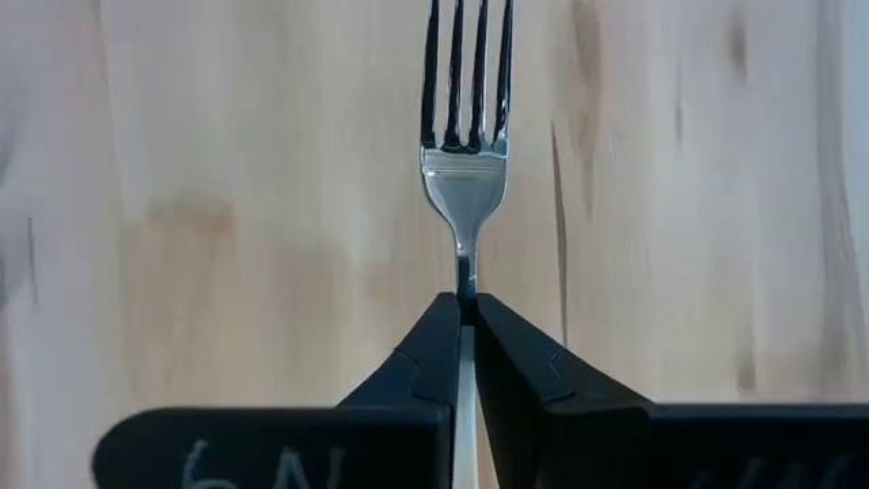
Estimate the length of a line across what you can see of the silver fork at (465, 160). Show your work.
Actual span ≈ 2.0 cm
Endpoints: (421, 159), (505, 162)
Apparent span = √((505 − 421)² + (162 − 159)²) = 84 px
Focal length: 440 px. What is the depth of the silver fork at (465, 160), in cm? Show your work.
Distance = focal length × actual span ÷ apparent span = 440 × 2.0 ÷ 84 = 10.5 cm
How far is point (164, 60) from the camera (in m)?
0.169
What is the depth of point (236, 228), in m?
0.174
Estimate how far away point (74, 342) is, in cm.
17.1
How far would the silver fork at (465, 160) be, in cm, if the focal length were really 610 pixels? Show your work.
Distance = focal length × actual span ÷ apparent span = 610 × 2.0 ÷ 84 = 14.5 cm
